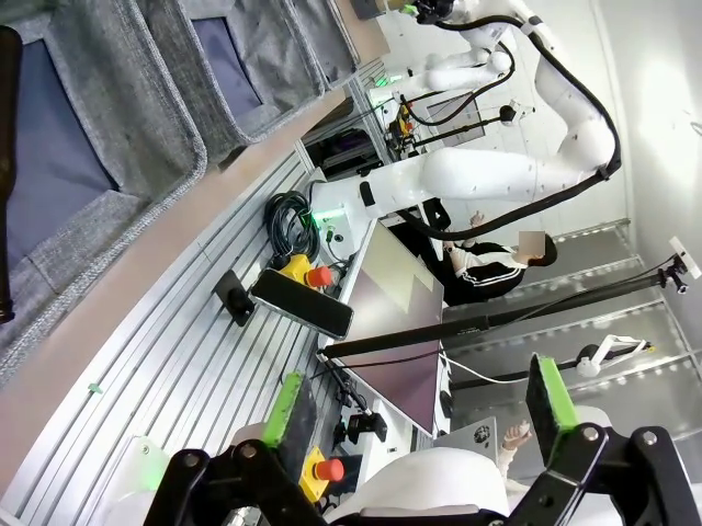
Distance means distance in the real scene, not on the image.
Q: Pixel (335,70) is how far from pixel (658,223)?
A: 320.7 centimetres.
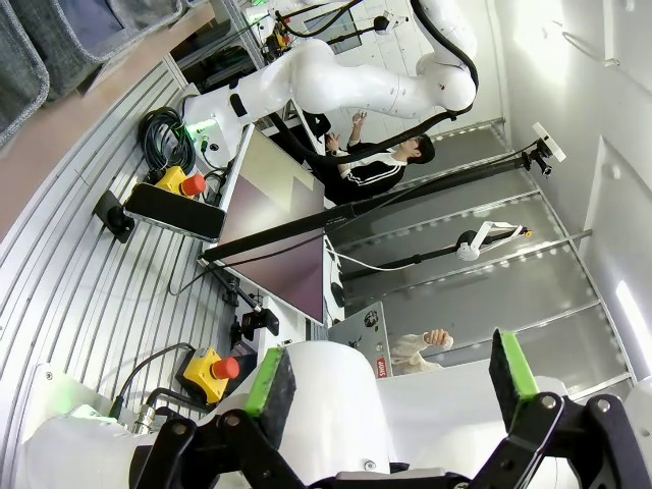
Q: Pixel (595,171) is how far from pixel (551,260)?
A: 84.1 centimetres.
